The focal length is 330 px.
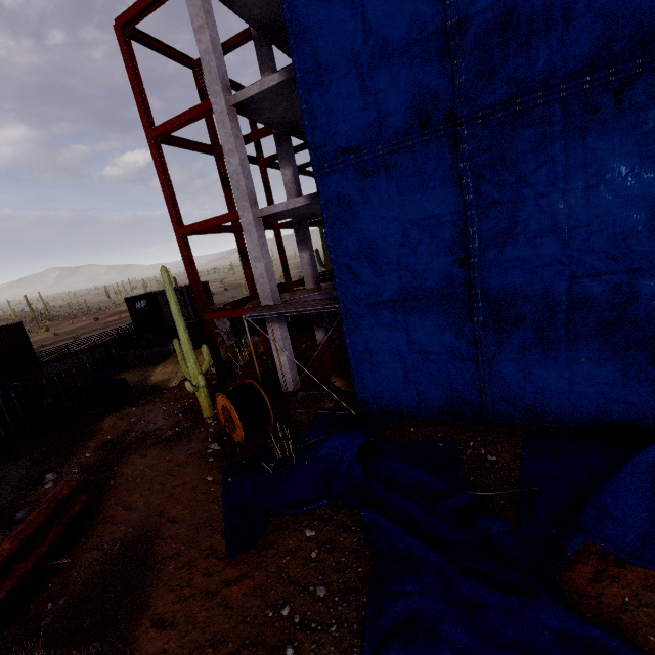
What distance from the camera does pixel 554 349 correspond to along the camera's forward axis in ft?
27.2

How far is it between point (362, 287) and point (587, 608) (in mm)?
7891

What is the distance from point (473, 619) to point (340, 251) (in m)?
8.51

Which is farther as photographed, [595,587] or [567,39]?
[567,39]

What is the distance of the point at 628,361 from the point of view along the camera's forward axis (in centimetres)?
773

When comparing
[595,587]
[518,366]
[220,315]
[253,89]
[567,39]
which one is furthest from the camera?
[220,315]

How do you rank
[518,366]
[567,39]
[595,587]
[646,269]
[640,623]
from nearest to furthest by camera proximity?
[640,623] < [595,587] < [567,39] < [646,269] < [518,366]

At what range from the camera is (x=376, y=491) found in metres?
7.77

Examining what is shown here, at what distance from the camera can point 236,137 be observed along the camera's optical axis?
12.3 metres

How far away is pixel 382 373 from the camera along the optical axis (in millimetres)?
10492

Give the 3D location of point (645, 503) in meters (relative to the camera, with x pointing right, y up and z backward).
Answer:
(5.99, -3.31, -6.17)

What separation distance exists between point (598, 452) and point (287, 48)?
20.4m

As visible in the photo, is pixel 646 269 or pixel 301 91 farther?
pixel 301 91

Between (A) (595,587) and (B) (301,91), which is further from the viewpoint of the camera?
(B) (301,91)

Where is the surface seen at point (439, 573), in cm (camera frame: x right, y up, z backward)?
(193, -424, -564)

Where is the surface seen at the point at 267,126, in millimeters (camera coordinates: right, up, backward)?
(-2681, 9005, -14664)

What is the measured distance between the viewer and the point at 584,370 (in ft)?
26.8

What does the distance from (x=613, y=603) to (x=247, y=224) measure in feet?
45.0

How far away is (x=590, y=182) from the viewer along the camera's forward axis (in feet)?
23.2

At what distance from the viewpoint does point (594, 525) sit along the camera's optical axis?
19.0 feet

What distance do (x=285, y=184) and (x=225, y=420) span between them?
454 inches

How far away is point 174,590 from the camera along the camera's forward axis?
6465 millimetres

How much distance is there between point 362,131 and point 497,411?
856 cm
